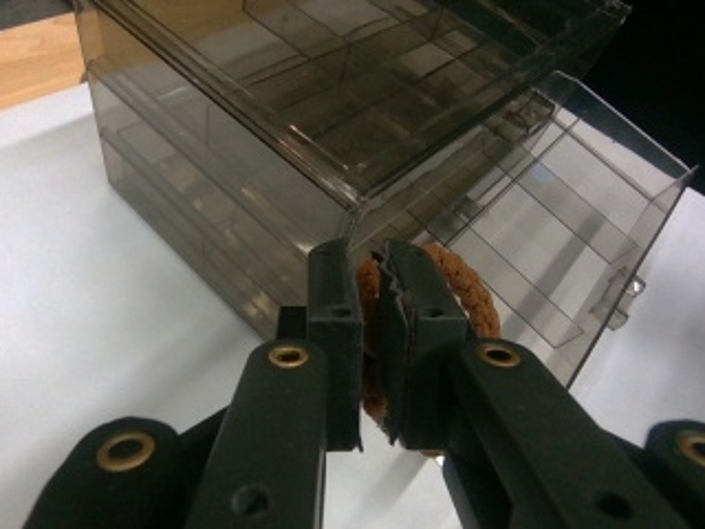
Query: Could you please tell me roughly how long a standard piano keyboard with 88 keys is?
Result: About 1.2 metres
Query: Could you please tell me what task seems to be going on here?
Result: Handling an item by a drawer
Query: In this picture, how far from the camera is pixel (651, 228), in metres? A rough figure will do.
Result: around 0.24 m
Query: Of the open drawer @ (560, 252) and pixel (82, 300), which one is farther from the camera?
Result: the open drawer @ (560, 252)
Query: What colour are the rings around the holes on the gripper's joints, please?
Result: The rings are a brassy gold colour.
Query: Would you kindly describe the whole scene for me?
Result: A dark two-fingered gripper is holding a brown, rope-like loop in front of a smoky, see-through plastic organizer. One of the organizer's compartmented drawers is pulled out to the right. It all rests on a white surface, with a patch of wood visible at the upper left.
